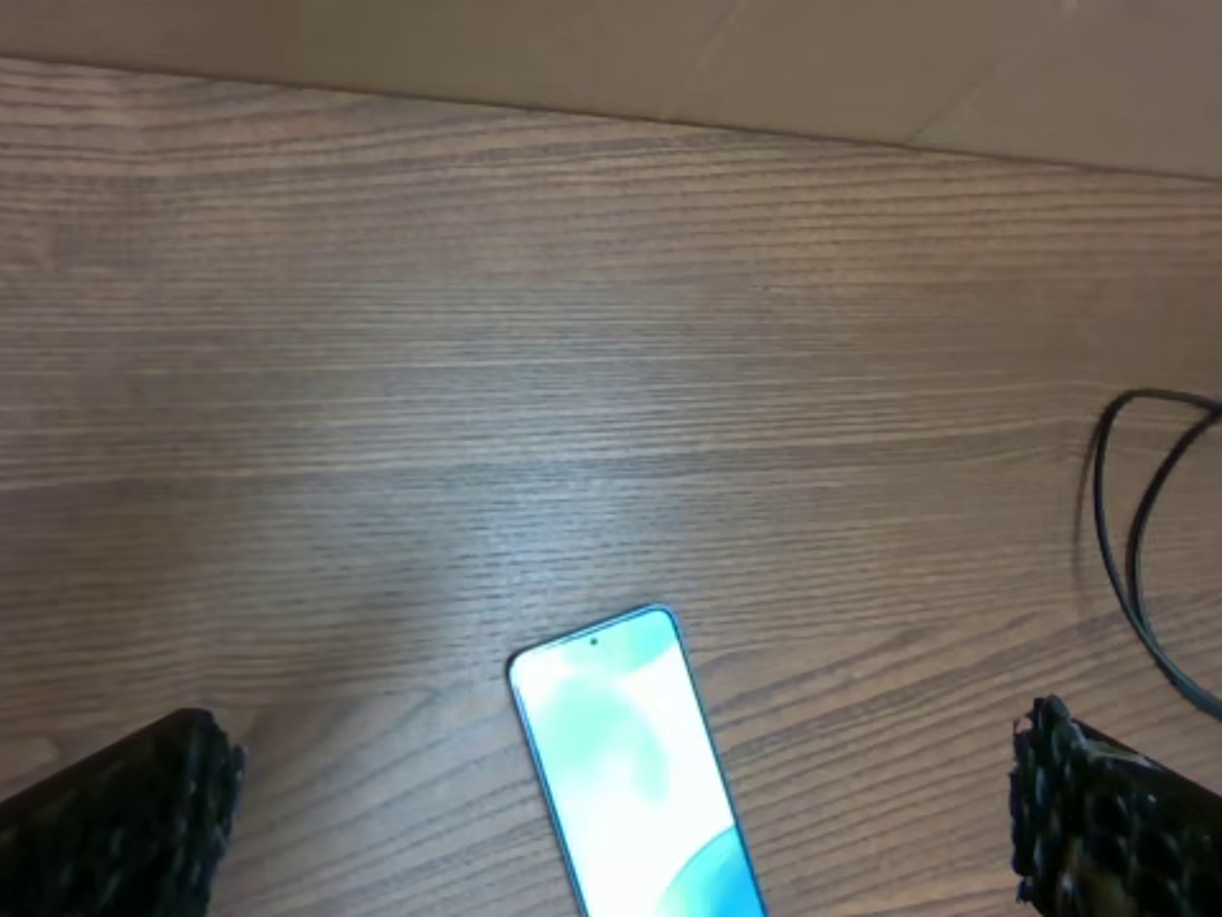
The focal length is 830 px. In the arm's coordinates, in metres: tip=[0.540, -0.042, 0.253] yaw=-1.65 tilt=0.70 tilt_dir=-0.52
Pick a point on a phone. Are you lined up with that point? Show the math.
Phone: at (625, 760)
Going straight down, the gripper lands at: (410, 640)
Offset right in the image ≈ 0.089 m
Offset up in the image ≈ -0.049 m
Image right, in the arm's axes = (cos(yaw), sin(yaw)) = (cos(-1.65), sin(-1.65)) = (-0.079, -0.997)
Image up, in the arm's axes = (-sin(yaw), cos(yaw)) = (0.997, -0.079)
Move = offset right · image right + offset up · image up = 0.089 · (-0.079, -0.997) + (-0.049) · (0.997, -0.079) = (-0.056, -0.085) m
Goal = tip + move = (0.540, -0.042) + (-0.056, -0.085) = (0.484, -0.127) m
Length of the move = √((-0.056)² + (-0.085)²) = 0.102 m
Lined up (within 0.02 m)? 0.102 ≥ 0.02, so no
